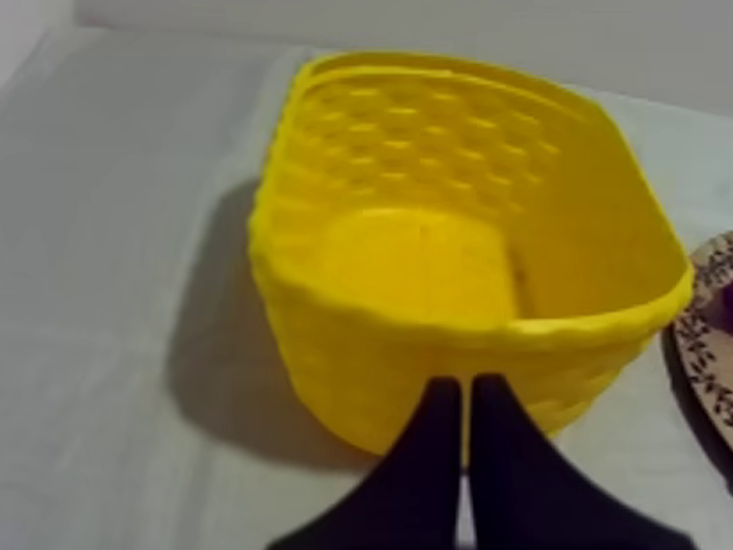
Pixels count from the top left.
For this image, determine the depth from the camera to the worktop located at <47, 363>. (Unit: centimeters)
I'd estimate 34.3 cm.
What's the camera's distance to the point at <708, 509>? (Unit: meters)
That's 0.315 m.
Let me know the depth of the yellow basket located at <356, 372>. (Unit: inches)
10.4 in from the camera.
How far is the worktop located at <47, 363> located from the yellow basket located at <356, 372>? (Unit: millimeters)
Just about 188 mm.
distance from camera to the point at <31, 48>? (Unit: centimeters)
59.4 cm or so.
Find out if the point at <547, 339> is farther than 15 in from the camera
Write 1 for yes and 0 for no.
0
